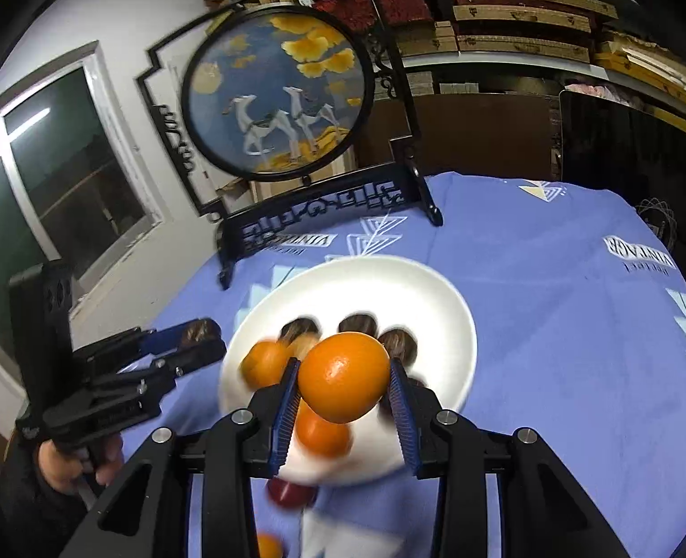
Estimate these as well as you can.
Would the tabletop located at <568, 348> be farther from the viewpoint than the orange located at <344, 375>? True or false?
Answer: true
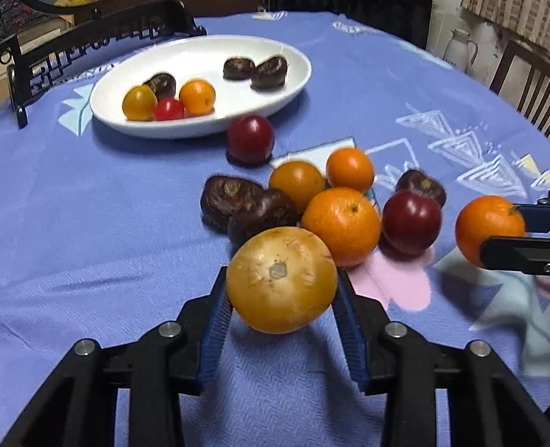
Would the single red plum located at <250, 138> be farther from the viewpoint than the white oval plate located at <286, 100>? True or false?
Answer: false
